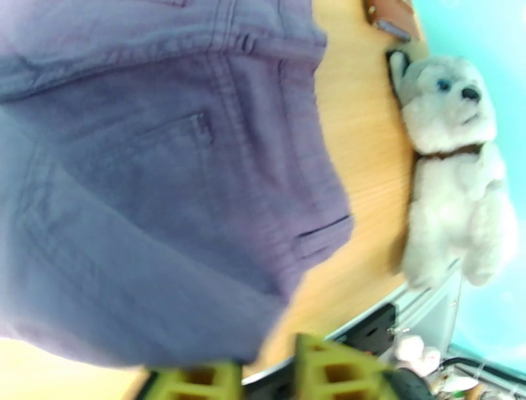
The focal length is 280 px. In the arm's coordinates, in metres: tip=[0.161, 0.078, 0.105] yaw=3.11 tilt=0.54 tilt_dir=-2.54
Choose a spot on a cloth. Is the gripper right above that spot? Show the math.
Cloth: pixel (172, 193)
Spot straight below the gripper: (217, 272)
Gap right in the picture ≈ -0.022 m
Gap up in the picture ≈ 0.046 m
Picture right, in the arm's axes = (cos(yaw), sin(yaw)) = (cos(3.11), sin(3.11)) = (-1.000, 0.032)
Picture up, in the arm's axes = (-sin(yaw), cos(yaw)) = (-0.032, -1.000)
Move = gap right × picture right + gap up × picture up = -0.022 × (-1.000, 0.032) + 0.046 × (-0.032, -1.000) = (0.021, -0.047) m
Goal = tip + move = (0.161, 0.078) + (0.021, -0.047) = (0.182, 0.031) m
Distance to move = √(0.021² + (-0.047)²) = 0.051 m
Lined up (within 0.02 m)? 0.051 ≥ 0.02, so no
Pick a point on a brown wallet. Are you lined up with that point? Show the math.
Brown wallet: pixel (391, 17)
Spot straight below the gripper: (217, 272)
Gap right in the picture ≈ 0.169 m
Gap up in the picture ≈ 0.211 m
Picture right, in the arm's axes = (cos(yaw), sin(yaw)) = (cos(3.11), sin(3.11)) = (-1.000, 0.032)
Picture up, in the arm's axes = (-sin(yaw), cos(yaw)) = (-0.032, -1.000)
Move = gap right × picture right + gap up × picture up = 0.169 × (-1.000, 0.032) + 0.211 × (-0.032, -1.000) = (-0.176, -0.206) m
Goal = tip + move = (0.161, 0.078) + (-0.176, -0.206) = (-0.015, -0.128) m
Distance to move = √((-0.176)² + (-0.206)²) = 0.271 m
Lined up (within 0.02 m)? 0.271 ≥ 0.02, so no
